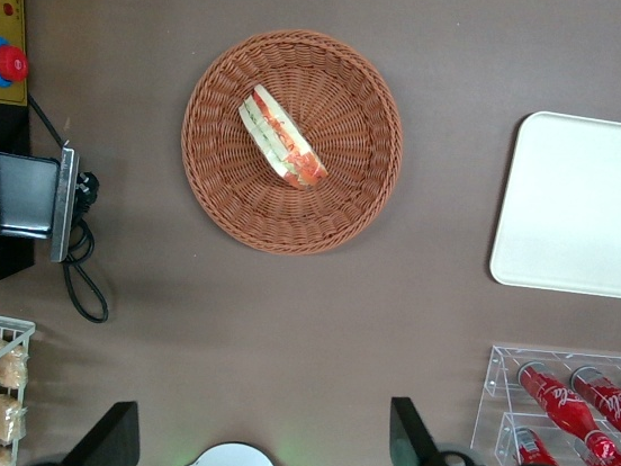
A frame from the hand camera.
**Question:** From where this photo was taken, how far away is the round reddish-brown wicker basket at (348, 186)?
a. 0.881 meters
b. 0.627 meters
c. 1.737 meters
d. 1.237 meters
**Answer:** b

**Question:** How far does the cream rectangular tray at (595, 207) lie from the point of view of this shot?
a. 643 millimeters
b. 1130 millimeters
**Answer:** a

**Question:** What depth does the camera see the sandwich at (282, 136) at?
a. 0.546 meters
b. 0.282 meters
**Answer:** a

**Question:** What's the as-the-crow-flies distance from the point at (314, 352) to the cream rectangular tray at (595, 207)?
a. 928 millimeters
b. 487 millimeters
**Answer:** b

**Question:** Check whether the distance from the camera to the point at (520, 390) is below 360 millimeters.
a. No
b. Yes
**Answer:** a

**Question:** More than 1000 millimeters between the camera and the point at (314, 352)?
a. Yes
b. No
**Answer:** b

